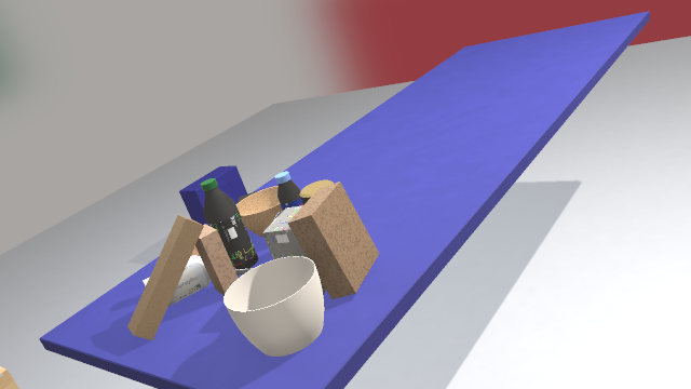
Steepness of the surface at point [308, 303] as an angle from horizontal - 84 deg
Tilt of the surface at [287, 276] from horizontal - 83 deg
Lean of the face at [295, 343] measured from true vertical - 20 deg
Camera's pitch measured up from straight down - 70 deg
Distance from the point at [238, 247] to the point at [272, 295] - 22.9 cm
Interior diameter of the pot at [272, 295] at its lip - 13.8 cm
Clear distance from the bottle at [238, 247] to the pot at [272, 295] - 22.3 cm
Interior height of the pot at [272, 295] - 9.2 cm
